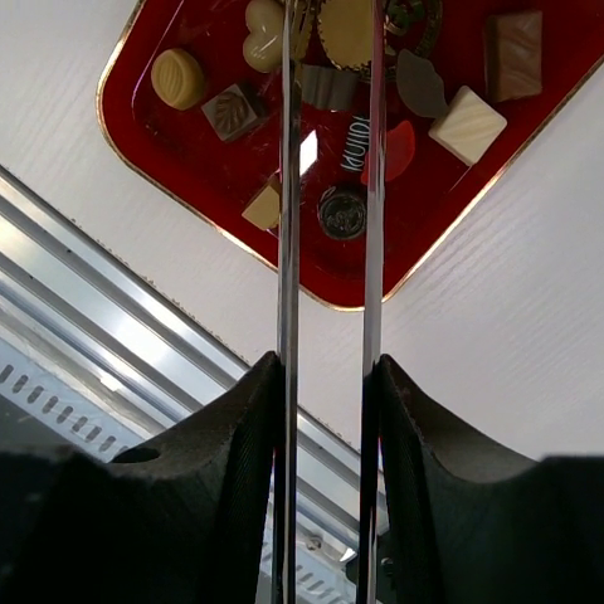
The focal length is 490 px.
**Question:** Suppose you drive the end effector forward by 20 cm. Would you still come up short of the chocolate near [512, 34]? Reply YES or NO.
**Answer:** NO

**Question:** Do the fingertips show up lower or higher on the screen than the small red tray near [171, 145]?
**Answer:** lower

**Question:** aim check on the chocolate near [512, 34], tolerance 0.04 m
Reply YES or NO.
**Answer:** NO

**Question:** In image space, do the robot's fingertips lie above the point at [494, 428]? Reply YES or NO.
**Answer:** YES

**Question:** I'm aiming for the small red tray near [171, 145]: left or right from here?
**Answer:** left

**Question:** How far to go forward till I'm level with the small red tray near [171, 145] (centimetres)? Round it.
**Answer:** approx. 13 cm

